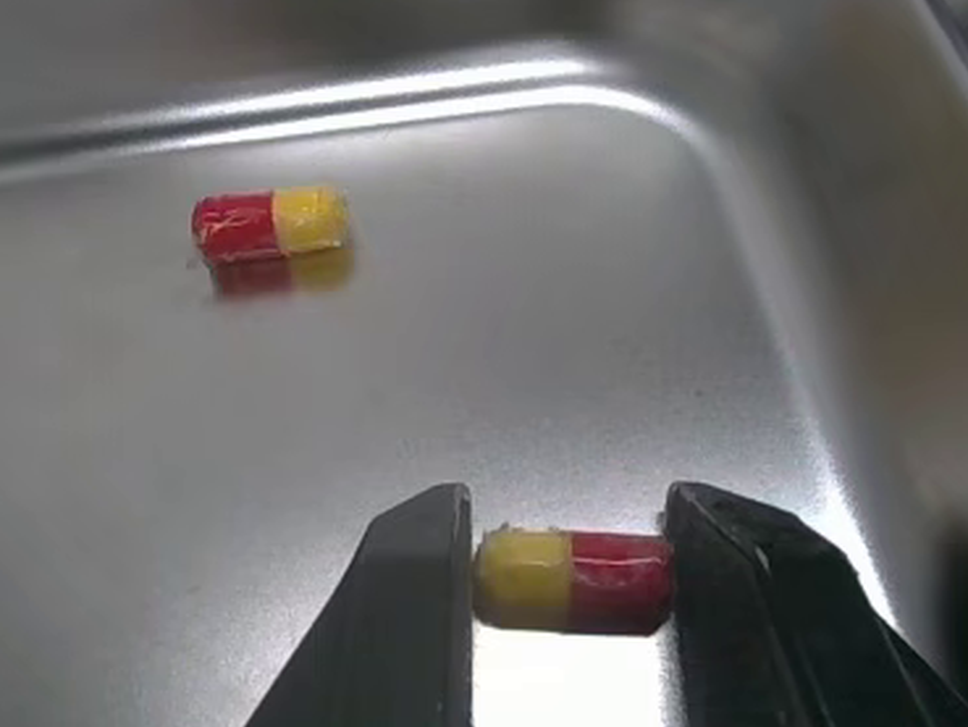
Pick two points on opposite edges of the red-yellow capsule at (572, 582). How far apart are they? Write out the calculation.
Physical size ~ 1.0 cm
Opposite edges: (570, 634), (575, 532)
Size in the image = sqrt((575 - 570)**2 + (634 - 532)**2) = 102 px
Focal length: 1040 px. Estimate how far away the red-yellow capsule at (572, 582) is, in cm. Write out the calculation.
Depth = focal length * physical size / size in the image = 1040 * 1.0 / 102 = 10.2 cm
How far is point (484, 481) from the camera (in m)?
0.111
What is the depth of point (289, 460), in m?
0.113
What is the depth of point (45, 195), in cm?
13.3
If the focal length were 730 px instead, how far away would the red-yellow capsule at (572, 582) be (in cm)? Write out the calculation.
Depth = focal length * physical size / size in the image = 730 * 1.0 / 102 = 7.2 cm
